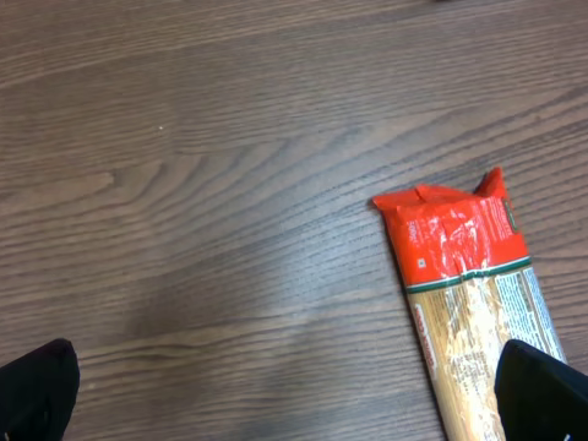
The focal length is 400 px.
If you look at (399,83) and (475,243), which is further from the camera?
(399,83)

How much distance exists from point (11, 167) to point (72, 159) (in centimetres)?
4.6

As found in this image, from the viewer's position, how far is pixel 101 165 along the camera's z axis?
289 millimetres

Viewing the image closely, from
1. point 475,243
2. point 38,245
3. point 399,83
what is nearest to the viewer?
point 475,243

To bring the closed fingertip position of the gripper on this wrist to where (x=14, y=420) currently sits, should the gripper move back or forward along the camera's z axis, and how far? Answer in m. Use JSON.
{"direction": "back", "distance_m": 0.026}

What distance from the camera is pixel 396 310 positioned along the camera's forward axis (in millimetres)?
281

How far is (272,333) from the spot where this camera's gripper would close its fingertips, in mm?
185

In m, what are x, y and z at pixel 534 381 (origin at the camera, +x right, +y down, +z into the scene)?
(0.048, 0.032, 0.079)

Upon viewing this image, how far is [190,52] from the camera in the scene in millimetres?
307

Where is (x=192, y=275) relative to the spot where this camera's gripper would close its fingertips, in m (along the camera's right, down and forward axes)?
(-0.067, 0.005, 0.184)

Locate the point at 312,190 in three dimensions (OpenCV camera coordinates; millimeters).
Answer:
(14, -22, 293)

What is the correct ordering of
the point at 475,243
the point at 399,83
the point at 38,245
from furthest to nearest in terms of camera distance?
1. the point at 399,83
2. the point at 38,245
3. the point at 475,243

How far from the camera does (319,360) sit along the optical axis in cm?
27.3

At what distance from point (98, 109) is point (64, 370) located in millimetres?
260

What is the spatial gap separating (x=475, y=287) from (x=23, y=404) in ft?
0.80

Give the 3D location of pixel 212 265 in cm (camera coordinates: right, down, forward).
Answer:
(-5.8, 3.2, 28.1)

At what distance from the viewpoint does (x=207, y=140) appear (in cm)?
29.6

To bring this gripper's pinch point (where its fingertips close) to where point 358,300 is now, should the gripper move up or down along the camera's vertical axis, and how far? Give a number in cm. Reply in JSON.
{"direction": "down", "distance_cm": 2.2}

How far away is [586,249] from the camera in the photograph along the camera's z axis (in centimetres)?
29.4

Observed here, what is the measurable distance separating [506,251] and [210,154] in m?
0.21

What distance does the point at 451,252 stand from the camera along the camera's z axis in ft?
0.84

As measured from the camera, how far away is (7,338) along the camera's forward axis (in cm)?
26.6

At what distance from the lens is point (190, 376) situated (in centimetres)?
26.8

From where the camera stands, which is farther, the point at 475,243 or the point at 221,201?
the point at 221,201

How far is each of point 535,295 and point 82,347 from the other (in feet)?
0.99

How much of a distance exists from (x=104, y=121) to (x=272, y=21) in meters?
0.15
